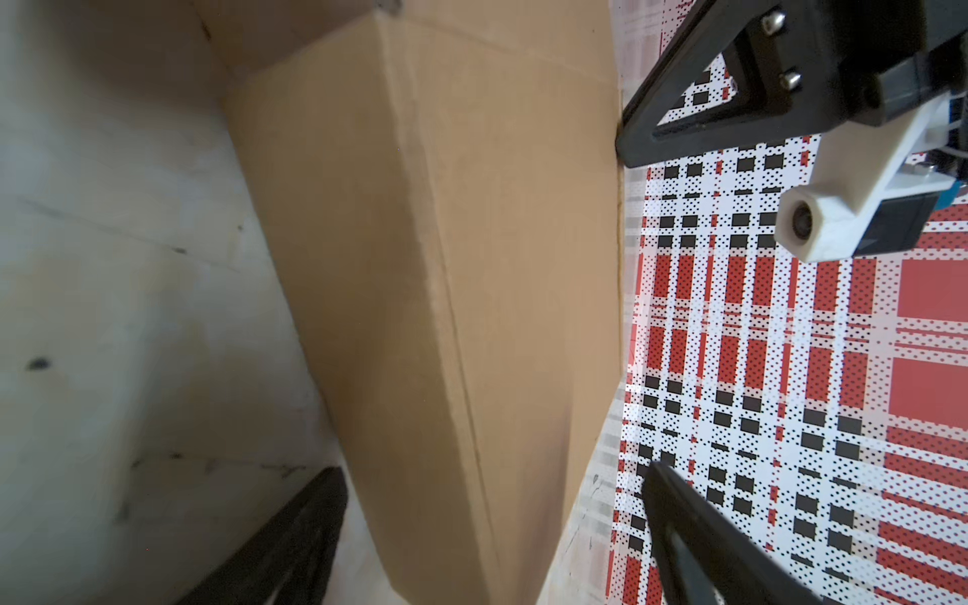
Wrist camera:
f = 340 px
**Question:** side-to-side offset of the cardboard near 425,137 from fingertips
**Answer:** 0.9 centimeters left

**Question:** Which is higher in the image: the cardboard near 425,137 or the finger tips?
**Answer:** the cardboard near 425,137

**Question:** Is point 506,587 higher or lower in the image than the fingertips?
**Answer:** lower

